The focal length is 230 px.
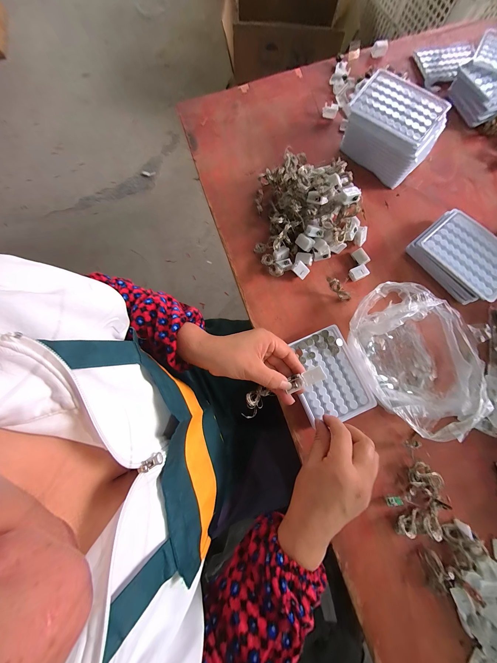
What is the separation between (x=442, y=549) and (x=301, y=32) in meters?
1.398

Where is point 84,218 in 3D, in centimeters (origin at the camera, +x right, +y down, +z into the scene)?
(-68.3, -46.8, 96.8)

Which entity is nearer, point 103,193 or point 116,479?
point 116,479

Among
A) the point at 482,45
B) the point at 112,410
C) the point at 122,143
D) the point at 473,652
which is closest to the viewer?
the point at 112,410

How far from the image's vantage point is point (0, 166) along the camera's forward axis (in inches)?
39.94

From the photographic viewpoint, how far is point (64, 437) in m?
0.186

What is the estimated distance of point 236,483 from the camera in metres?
0.413

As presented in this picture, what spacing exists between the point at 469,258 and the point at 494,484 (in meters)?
0.331

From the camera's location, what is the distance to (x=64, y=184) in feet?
3.289

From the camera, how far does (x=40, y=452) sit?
0.177 metres

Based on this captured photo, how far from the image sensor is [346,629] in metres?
0.577

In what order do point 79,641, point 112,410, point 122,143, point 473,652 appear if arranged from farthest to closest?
point 122,143 → point 473,652 → point 112,410 → point 79,641

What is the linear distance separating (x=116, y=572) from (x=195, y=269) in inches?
35.85

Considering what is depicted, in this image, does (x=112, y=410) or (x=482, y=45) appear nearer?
(x=112, y=410)

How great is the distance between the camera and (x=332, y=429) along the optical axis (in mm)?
281

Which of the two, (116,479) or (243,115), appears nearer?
(116,479)

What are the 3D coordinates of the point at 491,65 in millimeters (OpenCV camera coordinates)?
(430, -470, 412)

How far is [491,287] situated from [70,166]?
57.06 inches

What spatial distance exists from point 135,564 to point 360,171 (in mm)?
619

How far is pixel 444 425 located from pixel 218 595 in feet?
1.131

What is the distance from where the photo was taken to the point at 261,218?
0.407m

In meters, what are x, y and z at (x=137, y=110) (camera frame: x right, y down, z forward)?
(-0.542, -1.081, 1.140)

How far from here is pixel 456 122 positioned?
0.434 metres
